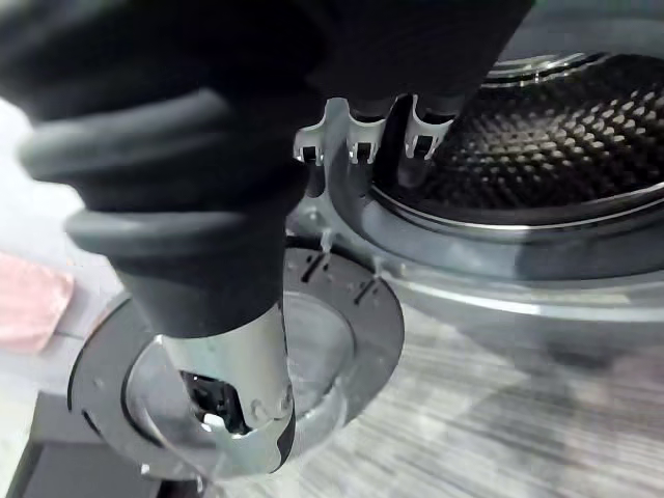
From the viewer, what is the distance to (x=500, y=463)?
22.01 inches

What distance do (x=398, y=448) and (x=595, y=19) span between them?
80.5 centimetres

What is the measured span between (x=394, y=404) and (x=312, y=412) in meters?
0.373

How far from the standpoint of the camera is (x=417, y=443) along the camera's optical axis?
2.268ft

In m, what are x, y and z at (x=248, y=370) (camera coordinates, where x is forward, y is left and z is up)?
(0.065, 0.016, -0.023)

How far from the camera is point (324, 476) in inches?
33.90

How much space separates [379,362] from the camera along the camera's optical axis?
1.542 feet

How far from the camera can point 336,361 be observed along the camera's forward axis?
0.450 m

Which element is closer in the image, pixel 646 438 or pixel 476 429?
pixel 646 438

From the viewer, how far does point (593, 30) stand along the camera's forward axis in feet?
0.376

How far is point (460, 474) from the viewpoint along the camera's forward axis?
1.976 feet

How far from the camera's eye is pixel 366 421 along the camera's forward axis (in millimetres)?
816

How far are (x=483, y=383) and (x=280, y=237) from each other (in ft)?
2.300

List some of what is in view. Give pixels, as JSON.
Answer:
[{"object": "drum", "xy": [538, 113]}]

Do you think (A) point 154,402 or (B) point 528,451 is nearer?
(A) point 154,402

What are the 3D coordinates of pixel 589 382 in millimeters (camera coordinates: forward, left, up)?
(509, -434, -200)

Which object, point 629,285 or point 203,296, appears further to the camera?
point 629,285

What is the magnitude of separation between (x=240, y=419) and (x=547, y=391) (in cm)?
65.6
